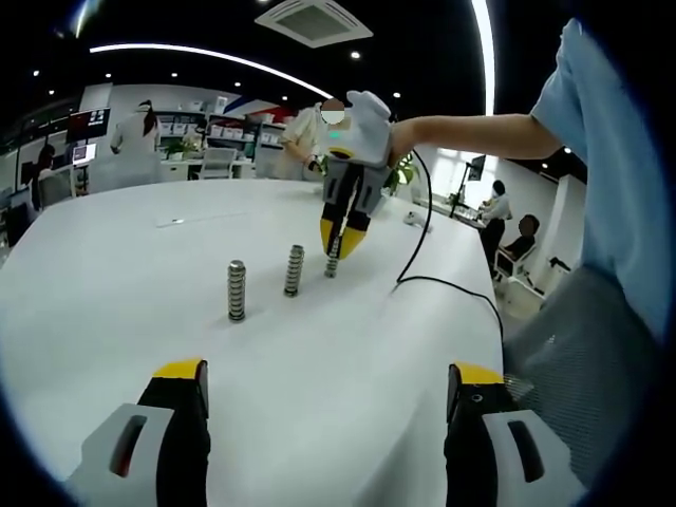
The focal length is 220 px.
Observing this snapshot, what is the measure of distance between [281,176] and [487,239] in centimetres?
266.8

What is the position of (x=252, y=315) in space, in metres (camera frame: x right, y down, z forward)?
(-0.077, 0.052, 0.204)

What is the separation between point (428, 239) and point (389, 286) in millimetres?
441

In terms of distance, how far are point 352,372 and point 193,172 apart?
10.651 feet

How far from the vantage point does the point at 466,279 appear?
424 mm

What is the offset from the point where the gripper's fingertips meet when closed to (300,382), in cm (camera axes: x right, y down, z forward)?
(-2.7, 3.1, 3.3)

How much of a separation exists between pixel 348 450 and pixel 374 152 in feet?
0.842

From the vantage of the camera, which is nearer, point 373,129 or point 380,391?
point 380,391

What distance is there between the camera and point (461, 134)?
0.236 meters

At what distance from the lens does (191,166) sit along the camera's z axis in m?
2.418

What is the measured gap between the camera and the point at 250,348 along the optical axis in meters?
0.166

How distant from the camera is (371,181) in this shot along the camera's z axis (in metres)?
0.252

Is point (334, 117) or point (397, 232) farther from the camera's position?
point (397, 232)

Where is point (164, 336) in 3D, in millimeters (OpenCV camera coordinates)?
(-144, 64, 144)

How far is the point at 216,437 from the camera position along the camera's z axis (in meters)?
0.089

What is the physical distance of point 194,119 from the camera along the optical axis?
12.390ft

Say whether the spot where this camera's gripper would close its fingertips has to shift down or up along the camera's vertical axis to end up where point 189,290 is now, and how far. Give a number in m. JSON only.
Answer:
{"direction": "up", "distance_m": 0.027}

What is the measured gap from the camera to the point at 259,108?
4.669 m

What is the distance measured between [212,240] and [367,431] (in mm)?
344

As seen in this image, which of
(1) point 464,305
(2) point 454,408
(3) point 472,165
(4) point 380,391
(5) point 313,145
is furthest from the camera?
(3) point 472,165

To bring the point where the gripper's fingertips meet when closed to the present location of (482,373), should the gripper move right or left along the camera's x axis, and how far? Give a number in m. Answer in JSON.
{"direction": "right", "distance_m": 0.069}

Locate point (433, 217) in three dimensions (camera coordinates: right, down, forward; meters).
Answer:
(0.657, -0.293, 1.317)

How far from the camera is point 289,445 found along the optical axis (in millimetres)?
101

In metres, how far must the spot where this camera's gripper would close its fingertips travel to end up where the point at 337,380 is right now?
0.053

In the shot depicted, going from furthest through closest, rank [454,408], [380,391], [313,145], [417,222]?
[313,145]
[417,222]
[380,391]
[454,408]

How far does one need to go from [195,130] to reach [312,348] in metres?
5.919
